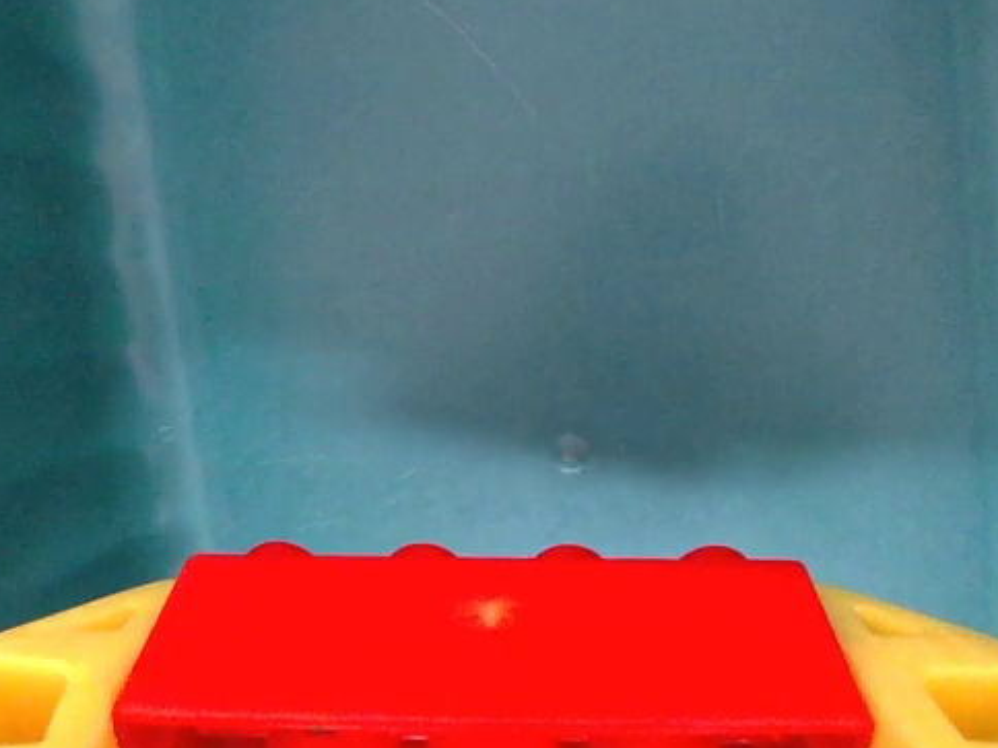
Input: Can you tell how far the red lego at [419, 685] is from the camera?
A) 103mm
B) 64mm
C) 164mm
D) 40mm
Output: B) 64mm
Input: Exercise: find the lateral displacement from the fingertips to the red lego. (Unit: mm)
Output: left 7mm
